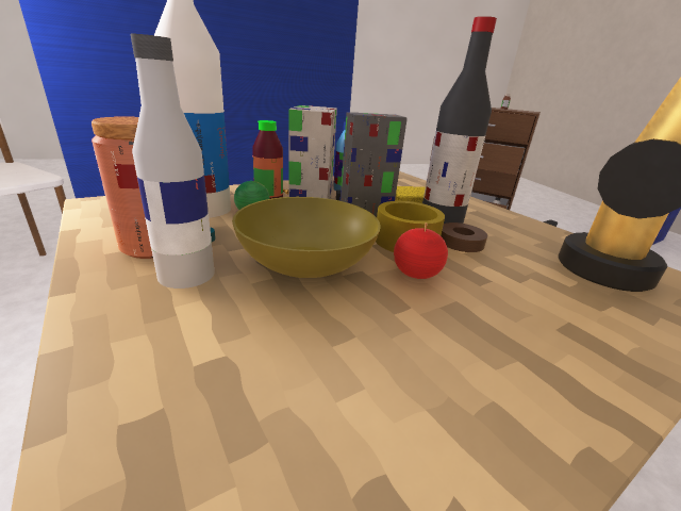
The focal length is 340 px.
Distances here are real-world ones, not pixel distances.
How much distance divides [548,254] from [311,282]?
366mm

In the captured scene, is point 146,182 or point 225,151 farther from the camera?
point 225,151

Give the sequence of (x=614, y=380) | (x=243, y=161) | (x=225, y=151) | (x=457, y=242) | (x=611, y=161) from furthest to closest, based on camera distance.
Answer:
(x=243, y=161)
(x=225, y=151)
(x=457, y=242)
(x=611, y=161)
(x=614, y=380)

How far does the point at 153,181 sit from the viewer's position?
1.030 feet

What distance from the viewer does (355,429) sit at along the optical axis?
0.233m

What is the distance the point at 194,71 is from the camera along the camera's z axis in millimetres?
455

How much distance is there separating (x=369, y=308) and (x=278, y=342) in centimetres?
10.5

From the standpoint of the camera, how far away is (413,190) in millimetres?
663

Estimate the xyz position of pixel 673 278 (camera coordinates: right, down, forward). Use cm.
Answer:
(45.9, 3.2, 47.4)

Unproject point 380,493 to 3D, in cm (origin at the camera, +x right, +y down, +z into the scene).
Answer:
(2.3, 13.7, 19.7)

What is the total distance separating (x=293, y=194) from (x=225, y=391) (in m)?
0.389

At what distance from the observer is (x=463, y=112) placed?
0.499 metres

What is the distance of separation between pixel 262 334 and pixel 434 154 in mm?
402

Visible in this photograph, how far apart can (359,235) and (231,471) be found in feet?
1.013

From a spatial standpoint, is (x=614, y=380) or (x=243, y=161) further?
(x=243, y=161)

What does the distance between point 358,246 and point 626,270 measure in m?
0.337

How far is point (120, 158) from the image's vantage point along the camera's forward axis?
1.172 ft

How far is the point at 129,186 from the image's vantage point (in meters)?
0.371

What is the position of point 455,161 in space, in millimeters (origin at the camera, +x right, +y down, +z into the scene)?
(178, -145, 529)

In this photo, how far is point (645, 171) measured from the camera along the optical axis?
386 millimetres

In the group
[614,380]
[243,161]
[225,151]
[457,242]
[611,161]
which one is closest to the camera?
[614,380]

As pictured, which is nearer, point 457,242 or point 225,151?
point 457,242

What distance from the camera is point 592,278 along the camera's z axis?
0.443 m
